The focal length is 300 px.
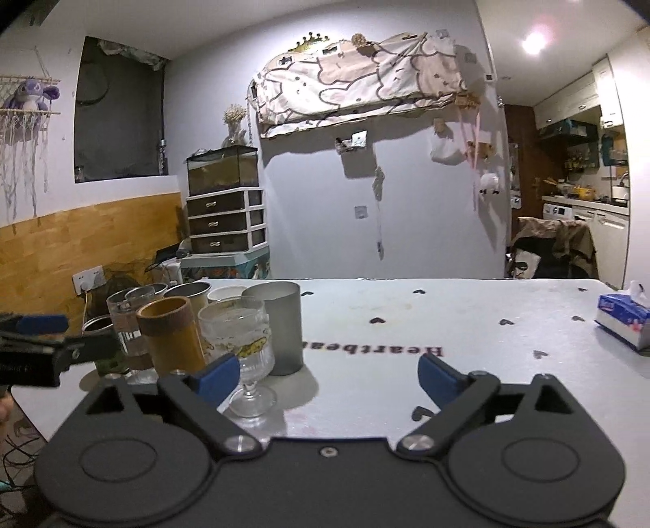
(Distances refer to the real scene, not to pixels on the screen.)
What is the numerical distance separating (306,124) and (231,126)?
36.9 cm

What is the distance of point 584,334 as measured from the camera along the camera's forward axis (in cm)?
36.7

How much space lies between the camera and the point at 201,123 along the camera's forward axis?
1.383 meters

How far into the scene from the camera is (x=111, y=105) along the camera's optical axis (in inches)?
41.22

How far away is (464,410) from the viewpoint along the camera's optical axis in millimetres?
68

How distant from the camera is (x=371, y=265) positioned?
1.377 m

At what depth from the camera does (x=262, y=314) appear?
300 mm

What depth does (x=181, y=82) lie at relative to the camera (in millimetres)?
1339

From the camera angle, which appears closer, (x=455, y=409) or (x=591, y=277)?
(x=455, y=409)

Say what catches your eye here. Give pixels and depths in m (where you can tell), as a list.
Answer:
- stemmed glass [240, 345]
- printed word [374, 349]: 0.436 m
- tissue box [624, 325]

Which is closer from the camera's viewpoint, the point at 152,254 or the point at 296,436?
the point at 296,436

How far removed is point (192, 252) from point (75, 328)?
2.257 feet

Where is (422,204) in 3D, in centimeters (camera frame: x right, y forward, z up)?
(38.9, 123.8, 33.6)

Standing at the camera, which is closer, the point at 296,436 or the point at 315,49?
the point at 296,436

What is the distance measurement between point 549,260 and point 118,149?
83.84 inches

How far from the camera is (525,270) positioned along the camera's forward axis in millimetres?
1126

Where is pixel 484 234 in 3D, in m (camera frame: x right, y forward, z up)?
(0.666, 1.193, 0.211)

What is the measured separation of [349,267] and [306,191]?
41.0 cm
